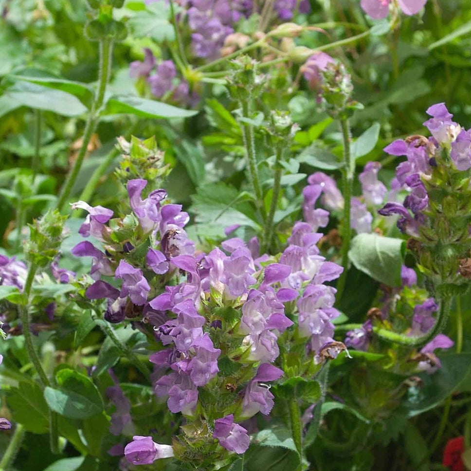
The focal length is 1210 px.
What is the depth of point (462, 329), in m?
0.464
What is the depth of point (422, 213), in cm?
37.4
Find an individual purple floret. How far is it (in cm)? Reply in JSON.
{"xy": [146, 450], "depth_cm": 33.0}
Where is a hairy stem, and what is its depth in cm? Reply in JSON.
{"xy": [347, 202], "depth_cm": 41.8}
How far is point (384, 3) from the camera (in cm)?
45.1
